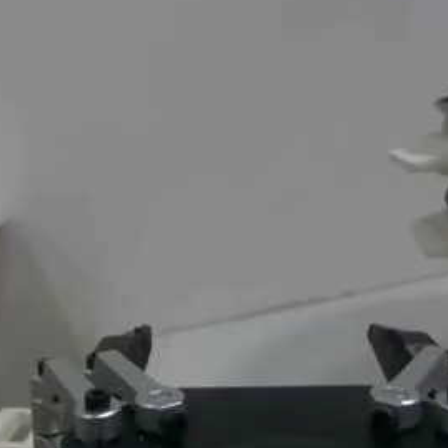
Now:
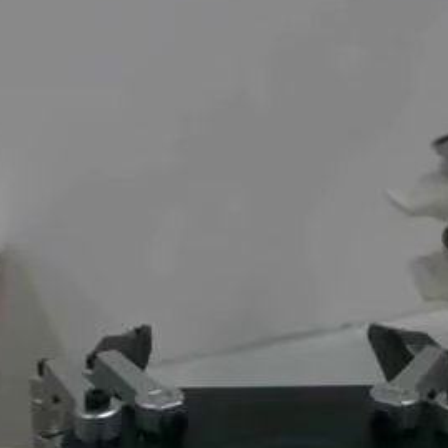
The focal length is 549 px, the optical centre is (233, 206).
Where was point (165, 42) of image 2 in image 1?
[165, 11]
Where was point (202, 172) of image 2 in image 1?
[203, 142]
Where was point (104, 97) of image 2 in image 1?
[104, 67]
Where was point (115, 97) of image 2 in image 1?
[115, 67]
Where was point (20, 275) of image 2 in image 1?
[23, 247]
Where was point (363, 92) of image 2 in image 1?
[365, 60]
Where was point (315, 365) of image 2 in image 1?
[317, 332]
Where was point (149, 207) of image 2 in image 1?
[150, 177]
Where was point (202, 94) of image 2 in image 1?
[202, 63]
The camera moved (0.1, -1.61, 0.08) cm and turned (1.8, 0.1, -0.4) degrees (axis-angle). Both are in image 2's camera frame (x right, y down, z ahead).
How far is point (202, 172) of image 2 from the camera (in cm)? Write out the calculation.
In image 1: (203, 142)
Lens distortion: small
With the camera's turn undone = (203, 142) rotated by (-1.8, -0.1, 0.4) degrees = (203, 159)
Parallax in y = 159 - 172 = -13 px
Pixels from centre = 159 - 206 = -47 px
Depth = (focal length × move down - pixels from centre × move ahead) / parallax = (549 × (-1.61) - (-47) × 0.08) / (-13) = (-883.89 - (-3.76)) / (-13) = -880.13 / (-13) = 67.7 cm
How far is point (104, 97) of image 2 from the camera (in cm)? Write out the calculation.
In image 1: (104, 67)
Lens distortion: small
With the camera's turn undone = (104, 67) rotated by (-1.8, -0.1, 0.4) degrees = (105, 84)
Parallax in y = 84 - 97 = -13 px
Pixels from centre = 84 - 206 = -122 px
Depth = (focal length × move down - pixels from centre × move ahead) / parallax = (549 × (-1.61) - (-122) × 0.08) / (-13) = (-883.89 - (-9.76)) / (-13) = -874.13 / (-13) = 67.2 cm
